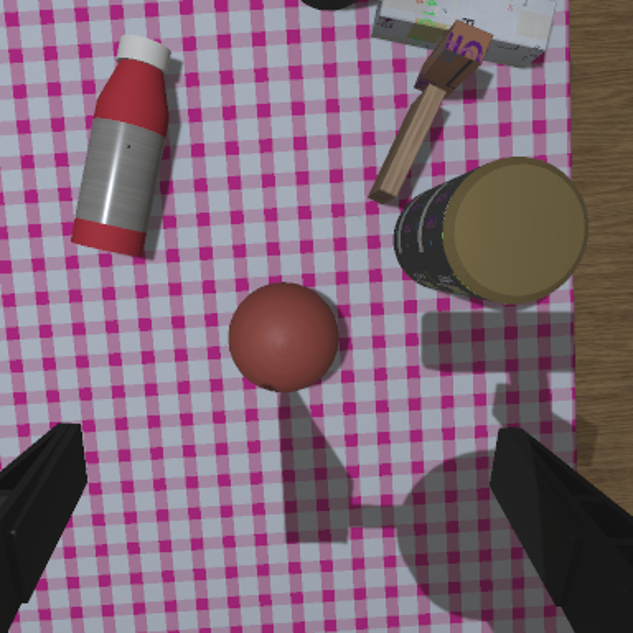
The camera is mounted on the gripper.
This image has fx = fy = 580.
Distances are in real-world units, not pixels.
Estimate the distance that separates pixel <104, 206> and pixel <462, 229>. 199 millimeters
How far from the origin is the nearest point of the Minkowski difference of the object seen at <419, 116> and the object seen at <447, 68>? 10 millimeters
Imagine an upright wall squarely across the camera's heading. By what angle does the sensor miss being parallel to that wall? 83 degrees
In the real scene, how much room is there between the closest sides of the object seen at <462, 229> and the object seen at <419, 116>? 13 millimeters
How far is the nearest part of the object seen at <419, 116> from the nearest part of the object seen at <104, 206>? 130 millimeters
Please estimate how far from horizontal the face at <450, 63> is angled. 90 degrees
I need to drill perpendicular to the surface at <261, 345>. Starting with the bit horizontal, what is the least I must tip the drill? 67 degrees
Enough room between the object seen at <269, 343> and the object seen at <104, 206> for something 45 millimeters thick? Yes
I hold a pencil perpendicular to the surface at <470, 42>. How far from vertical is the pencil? 0 degrees
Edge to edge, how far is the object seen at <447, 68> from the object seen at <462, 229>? 55 millimeters
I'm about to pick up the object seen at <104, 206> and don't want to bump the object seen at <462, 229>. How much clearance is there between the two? 151 millimeters
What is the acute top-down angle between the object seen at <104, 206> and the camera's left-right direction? 77 degrees
